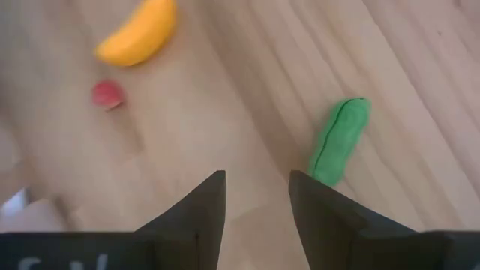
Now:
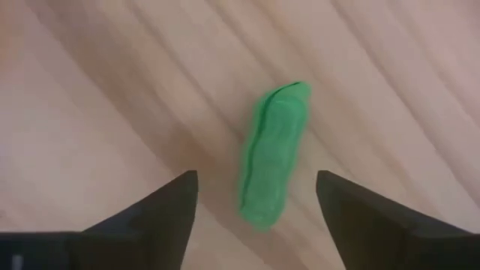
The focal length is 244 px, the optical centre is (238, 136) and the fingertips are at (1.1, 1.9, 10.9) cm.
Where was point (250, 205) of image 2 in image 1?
[319, 169]
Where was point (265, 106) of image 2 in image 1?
[341, 108]
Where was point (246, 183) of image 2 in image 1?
[319, 156]
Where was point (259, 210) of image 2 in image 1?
[325, 174]
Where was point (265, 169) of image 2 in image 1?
[333, 149]
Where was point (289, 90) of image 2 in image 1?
[358, 101]
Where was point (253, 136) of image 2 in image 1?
[330, 127]
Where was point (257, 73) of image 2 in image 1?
[335, 87]
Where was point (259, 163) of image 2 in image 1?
[329, 144]
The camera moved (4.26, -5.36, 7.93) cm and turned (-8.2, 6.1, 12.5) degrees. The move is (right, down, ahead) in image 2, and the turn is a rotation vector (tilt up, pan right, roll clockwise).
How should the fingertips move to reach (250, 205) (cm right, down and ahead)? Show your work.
Match in image 1: (319, 169)
Lens distortion: small
Corrected for the turn = (319, 169) rotated by (8.2, -6.1, -12.5) degrees = (292, 119)
Parallax in y = 119 - 205 = -86 px
Pixels from centre = 119 - 136 = -17 px
Depth = (focal length × move down - pixels from centre × move ahead) / parallax = (244 × (-5.36) - (-17) × 7.93) / (-86) = (-1307.84 - (-134.81)) / (-86) = -1173.03 / (-86) = 13.6 cm
Right of the camera = (x - centre x) × depth / focal length = (250 - 238) × 13.6 / 244 = 0.7 cm
Down from the camera = (y - centre y) × depth / focal length = (205 - 136) × 13.6 / 244 = 3.8 cm
Offset = (right, down, depth) - fingertips = (0.7, 3.8, 13.6) - (1.1, 1.9, 10.9) = (-0.4, 1.9, 2.7) cm
Would closing now pinch that exact spot? no
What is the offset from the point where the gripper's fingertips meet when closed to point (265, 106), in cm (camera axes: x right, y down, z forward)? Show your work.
Match in image 1: (341, 108)
Lens distortion: small
Corrected for the turn = (341, 108) rotated by (8.2, -6.1, -12.5) degrees = (302, 55)
Parallax in y = 55 - 106 = -51 px
Pixels from centre = 55 - 136 = -81 px
Depth = (focal length × move down - pixels from centre × move ahead) / parallax = (244 × (-5.36) - (-81) × 7.93) / (-51) = (-1307.84 - (-642.33)) / (-51) = -665.51 / (-51) = 13.0 cm
Right of the camera = (x - centre x) × depth / focal length = (265 - 238) × 13.0 / 244 = 1.4 cm
Down from the camera = (y - centre y) × depth / focal length = (106 - 136) × 13.0 / 244 = -1.6 cm
Offset = (right, down, depth) - fingertips = (1.4, -1.6, 13.0) - (1.1, 1.9, 10.9) = (0.3, -3.5, 2.1) cm
Would closing now pinch that exact spot? no
